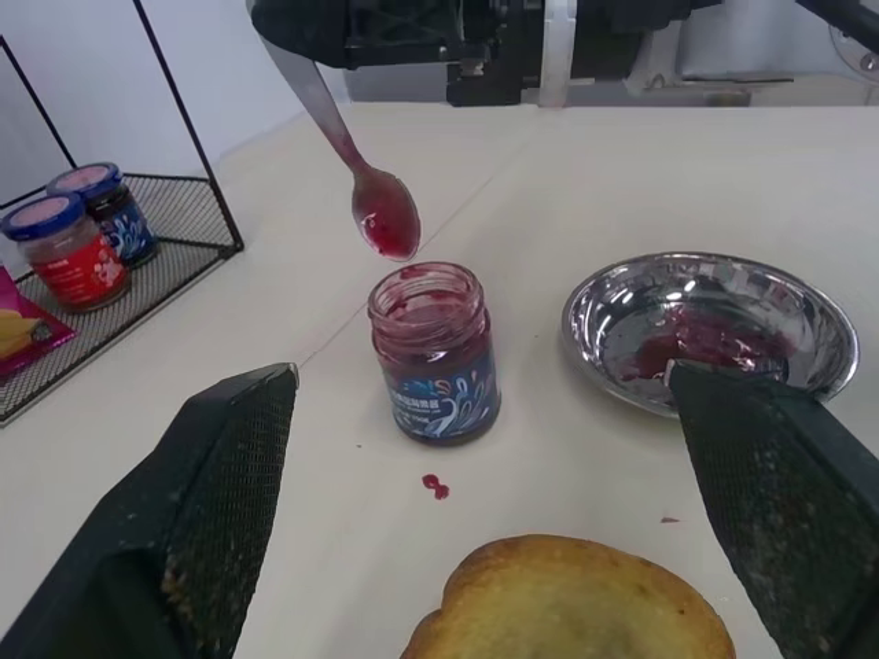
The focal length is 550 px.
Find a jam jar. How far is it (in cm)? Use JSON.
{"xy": [429, 315], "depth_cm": 25.0}
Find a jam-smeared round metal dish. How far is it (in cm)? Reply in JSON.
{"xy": [731, 312], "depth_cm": 30.6}
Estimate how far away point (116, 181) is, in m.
0.448
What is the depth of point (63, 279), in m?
0.407
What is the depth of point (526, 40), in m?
0.181
